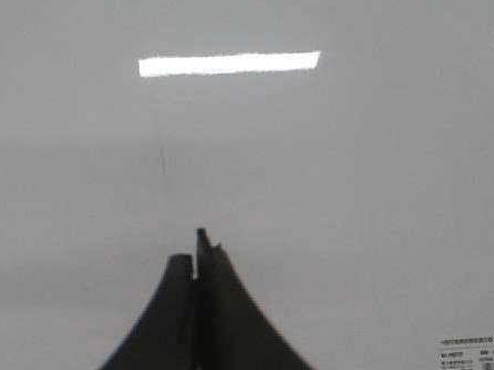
In gripper-forward terms, how far away is the printed label at x=493, y=359 from the tips? Report lengths in millimetres.
=> 160 mm.
In gripper-forward terms, how far away is the bare whiteboard at x=5, y=2 from the tips? Report lengths in millimetres.
=> 216 mm.
Give me the in-plane correction for aiming the gripper at the printed label at x=493, y=359. Report lengths in millimetres.
=> Right 171 mm and down 158 mm.
